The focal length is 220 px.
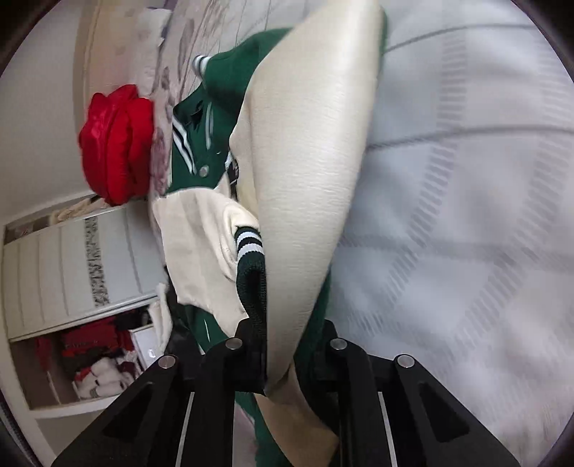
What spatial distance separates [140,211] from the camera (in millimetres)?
1717

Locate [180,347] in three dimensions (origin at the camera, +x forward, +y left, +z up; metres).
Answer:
(0.823, 0.473, -0.454)

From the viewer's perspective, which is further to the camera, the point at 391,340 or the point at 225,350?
the point at 391,340

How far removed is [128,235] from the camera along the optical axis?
158.0cm

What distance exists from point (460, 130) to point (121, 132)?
1.176m

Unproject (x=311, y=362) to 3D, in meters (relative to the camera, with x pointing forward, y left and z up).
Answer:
(0.079, -0.010, -0.047)

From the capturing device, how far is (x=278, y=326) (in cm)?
7.6

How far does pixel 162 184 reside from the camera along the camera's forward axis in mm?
708

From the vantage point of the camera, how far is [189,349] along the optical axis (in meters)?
0.836

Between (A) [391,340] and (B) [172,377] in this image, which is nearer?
(B) [172,377]

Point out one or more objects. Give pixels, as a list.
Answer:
- cream sleeve [309, 151]

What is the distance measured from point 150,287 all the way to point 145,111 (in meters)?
1.332

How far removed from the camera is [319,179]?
62 millimetres

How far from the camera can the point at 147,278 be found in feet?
5.085

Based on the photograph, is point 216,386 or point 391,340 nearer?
point 216,386

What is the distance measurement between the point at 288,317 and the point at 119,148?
112.7 cm

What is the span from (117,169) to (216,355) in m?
1.149

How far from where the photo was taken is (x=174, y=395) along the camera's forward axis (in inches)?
2.18
